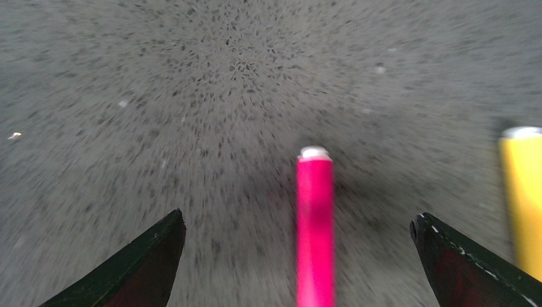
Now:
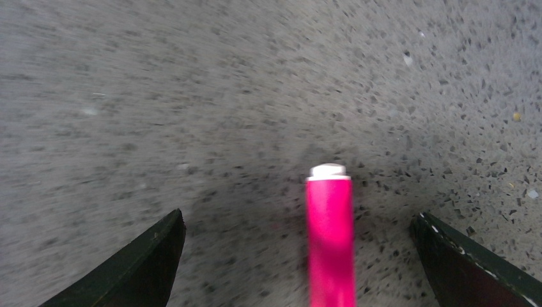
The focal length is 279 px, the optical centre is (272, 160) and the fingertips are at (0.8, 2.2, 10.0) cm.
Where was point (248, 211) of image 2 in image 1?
[249, 187]
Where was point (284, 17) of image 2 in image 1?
[281, 32]
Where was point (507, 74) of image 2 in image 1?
[457, 83]
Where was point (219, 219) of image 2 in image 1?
[225, 193]
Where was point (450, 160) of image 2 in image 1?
[412, 150]
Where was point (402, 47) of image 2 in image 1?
[375, 59]
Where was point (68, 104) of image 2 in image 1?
[102, 97]
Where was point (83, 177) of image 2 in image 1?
[113, 157]
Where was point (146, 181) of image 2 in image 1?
[166, 161]
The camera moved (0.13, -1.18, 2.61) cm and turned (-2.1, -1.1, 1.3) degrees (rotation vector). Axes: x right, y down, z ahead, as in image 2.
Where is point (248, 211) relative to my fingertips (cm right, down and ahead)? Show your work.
Same point in image 1: (249, 187)
Lens distortion: small
With the camera's turn undone = (249, 187) rotated by (2.1, 1.1, -1.3) degrees = (255, 177)
Parallax in y = 177 - 211 = -34 px
Pixels from centre = 177 - 160 = 17 px
Depth = (focal length * move down - pixels from centre * move ahead) / parallax = (279 * (-1.18) - 17 * 2.61) / (-34) = (-329.22 - 44.37) / (-34) = -373.59 / (-34) = 11.0 cm
Right of the camera = (x - centre x) * depth / focal length = (248 - 272) * 11.0 / 279 = -0.9 cm
Down from the camera = (y - centre y) * depth / focal length = (211 - 160) * 11.0 / 279 = 2.0 cm
Offset = (right, down, depth) - fingertips = (-0.9, 2.0, 11.0) - (0.8, 2.2, 10.0) = (-1.7, -0.2, 1.0) cm
Would the fingertips close on that exact spot? maybe
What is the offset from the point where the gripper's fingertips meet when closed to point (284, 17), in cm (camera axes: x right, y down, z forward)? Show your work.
Same point in image 1: (281, 32)
Lens distortion: small
With the camera's turn undone = (281, 32) rotated by (2.1, 1.1, -1.3) degrees = (283, 19)
Parallax in y = 19 - 17 = 2 px, too small to triangulate
Depth by eye: about 12.2 cm
Right of the camera = (x - centre x) * depth / focal length = (284 - 272) * 12.2 / 279 = 0.5 cm
Down from the camera = (y - centre y) * depth / focal length = (17 - 160) * 12.2 / 279 = -6.3 cm
Offset = (right, down, depth) - fingertips = (0.5, -6.3, 12.2) - (0.8, 2.2, 10.0) = (-0.3, -8.5, 2.2) cm
Would the fingertips close on that exact spot? no
